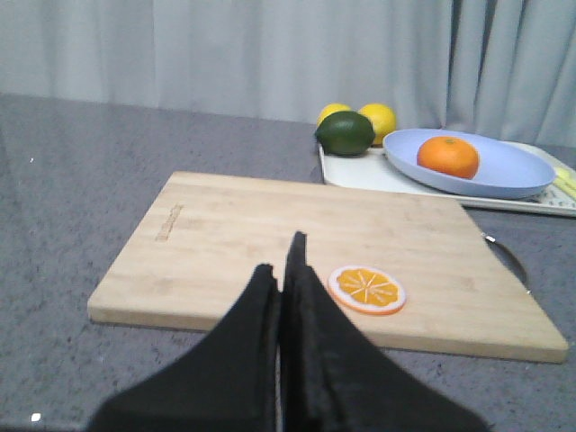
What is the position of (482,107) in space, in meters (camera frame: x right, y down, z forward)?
(0.351, -0.160, 0.804)

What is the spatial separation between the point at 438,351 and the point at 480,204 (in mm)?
272

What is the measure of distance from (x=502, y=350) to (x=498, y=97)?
2.000ft

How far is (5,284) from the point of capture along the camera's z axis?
1.081 ft

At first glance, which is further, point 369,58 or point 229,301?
point 369,58

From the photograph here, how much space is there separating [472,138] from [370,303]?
0.480 metres

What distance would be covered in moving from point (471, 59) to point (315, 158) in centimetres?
34.8

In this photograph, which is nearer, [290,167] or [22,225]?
[22,225]

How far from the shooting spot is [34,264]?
0.355m

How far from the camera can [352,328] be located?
0.286 feet

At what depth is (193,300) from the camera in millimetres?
310

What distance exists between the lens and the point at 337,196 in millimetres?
487

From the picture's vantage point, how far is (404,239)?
1.363ft

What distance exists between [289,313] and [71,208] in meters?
0.396

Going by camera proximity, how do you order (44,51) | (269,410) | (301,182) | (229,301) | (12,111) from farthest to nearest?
1. (44,51)
2. (12,111)
3. (301,182)
4. (229,301)
5. (269,410)

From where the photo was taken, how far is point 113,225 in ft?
1.377

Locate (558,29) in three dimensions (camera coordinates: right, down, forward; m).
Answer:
(0.451, -0.279, 0.744)

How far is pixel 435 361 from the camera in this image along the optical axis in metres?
0.301

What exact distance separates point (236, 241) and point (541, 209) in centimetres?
38.1

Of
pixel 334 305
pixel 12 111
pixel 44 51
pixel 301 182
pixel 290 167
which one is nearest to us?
pixel 334 305

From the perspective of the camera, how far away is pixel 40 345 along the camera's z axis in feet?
0.923

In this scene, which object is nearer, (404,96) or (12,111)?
(12,111)

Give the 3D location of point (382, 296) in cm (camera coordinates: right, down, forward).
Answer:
(6.9, 7.4, 32.6)
